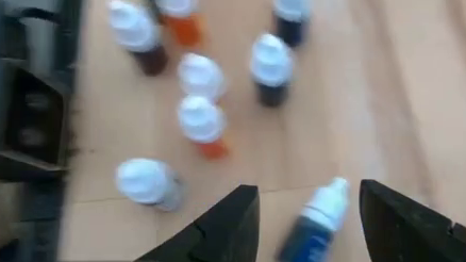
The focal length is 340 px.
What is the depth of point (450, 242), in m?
0.066
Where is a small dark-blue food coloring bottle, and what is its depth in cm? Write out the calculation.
Position in the image: (290, 0)
Opposite edges: (273, 6), (309, 6)
Size in pixels = 309 - 273 = 36 px
Physical size ≈ 1.8 cm
Distance from the camera = focal length * physical size / size in pixels = 340 * 1.8 / 36 = 17.0 cm
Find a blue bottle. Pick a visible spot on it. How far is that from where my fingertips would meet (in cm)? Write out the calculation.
Where the fingertips would meet: at (310, 193), depth ≈ 10.9 cm
Blue bottle: at (302, 255), depth ≈ 14.6 cm
Ahead = object depth - fingertip depth = 14.6 - 10.9 = 3.7 cm
Right of the fingertips ≈ 0.0 cm
Down from the fingertips ≈ 3.3 cm
Distance = sqrt(ahead^2 + right^2 + down^2) = sqrt(3.7^2 + 0.0^2 + 3.3^2) = 5.0 cm
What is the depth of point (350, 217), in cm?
16.6
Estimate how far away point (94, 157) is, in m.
0.178
